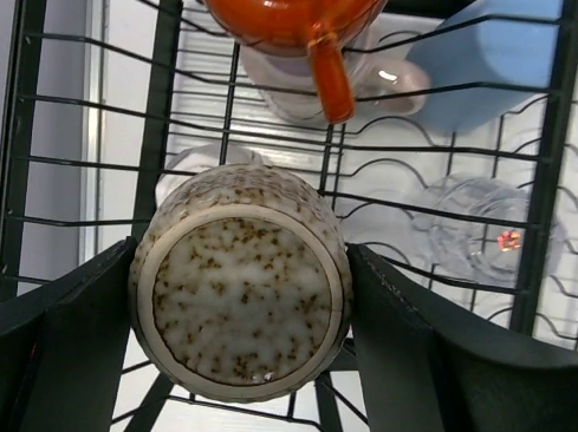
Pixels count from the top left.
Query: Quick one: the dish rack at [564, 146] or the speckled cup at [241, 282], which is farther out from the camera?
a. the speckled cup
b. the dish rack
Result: b.
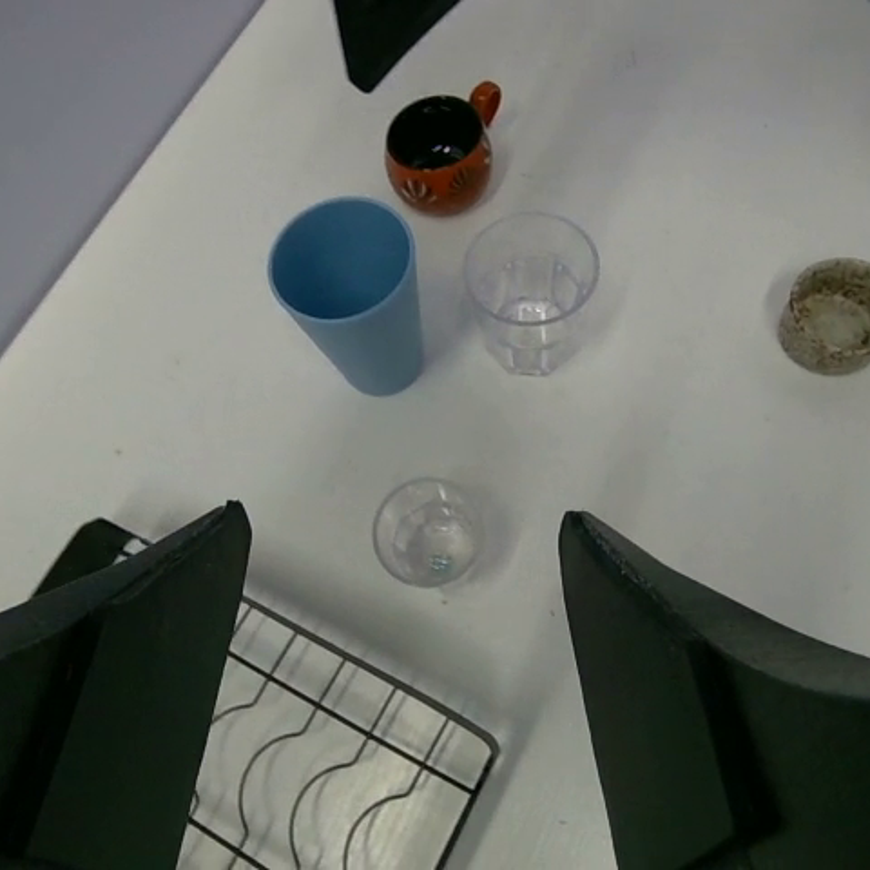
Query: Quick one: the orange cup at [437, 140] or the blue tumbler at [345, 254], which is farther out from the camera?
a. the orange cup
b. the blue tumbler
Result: a.
